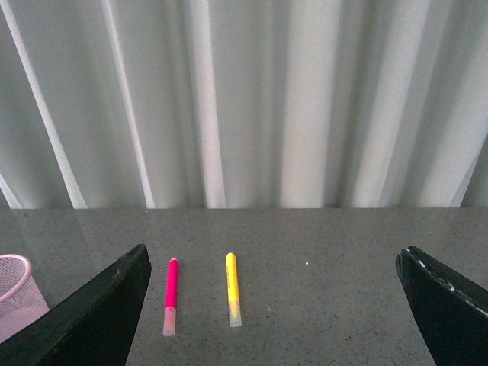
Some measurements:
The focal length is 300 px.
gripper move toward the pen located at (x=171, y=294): 11.4 cm left, 28.1 cm down, 22.2 cm forward
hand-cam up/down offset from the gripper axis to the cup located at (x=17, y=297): 21.5 cm down
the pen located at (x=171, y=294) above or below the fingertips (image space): below
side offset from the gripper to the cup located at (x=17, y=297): 27.0 cm left
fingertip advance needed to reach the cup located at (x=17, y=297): 15.9 cm
